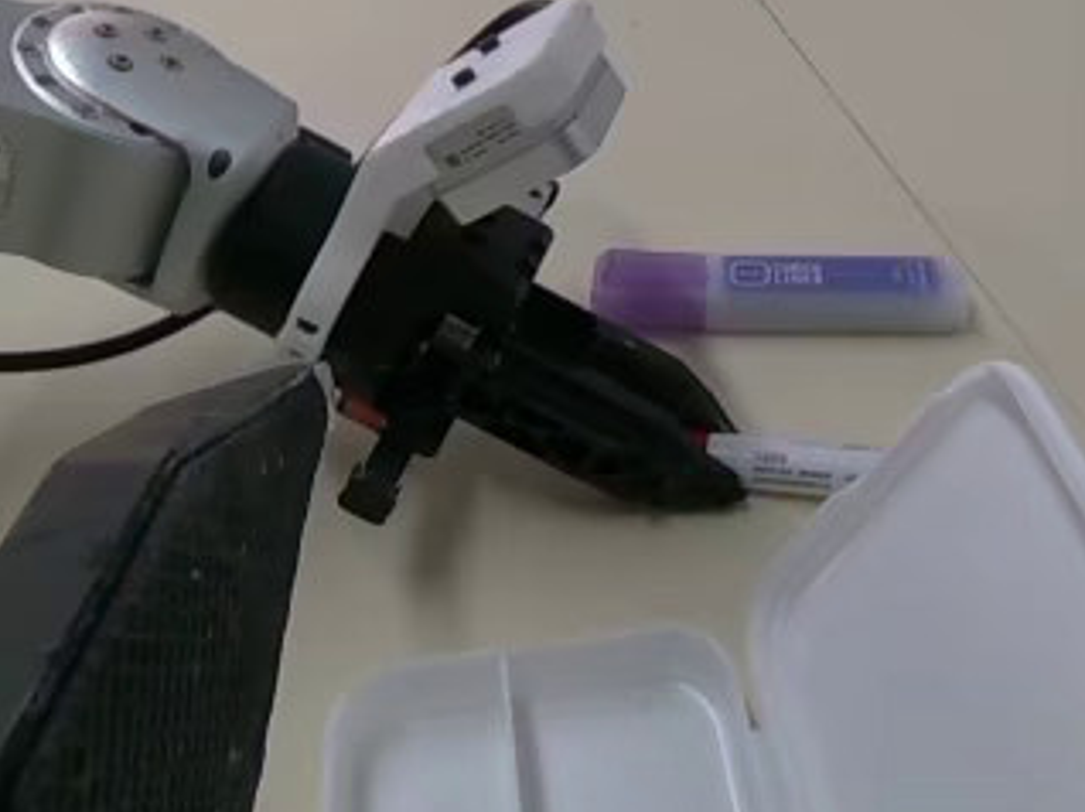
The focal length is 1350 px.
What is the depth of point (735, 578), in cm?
33.3
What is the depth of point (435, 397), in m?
0.33
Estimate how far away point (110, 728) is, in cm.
6.5
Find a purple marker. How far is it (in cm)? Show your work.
Position in the image: (660, 291)
Edge pixels: (595, 290), (970, 299)
Apparent size = √((970 − 595)² + (299 − 290)²) = 375 px
Physical size ≈ 11.4 cm
Depth = focal length × physical size ÷ apparent size = 1350 × 11.4 ÷ 375 = 41.0 cm
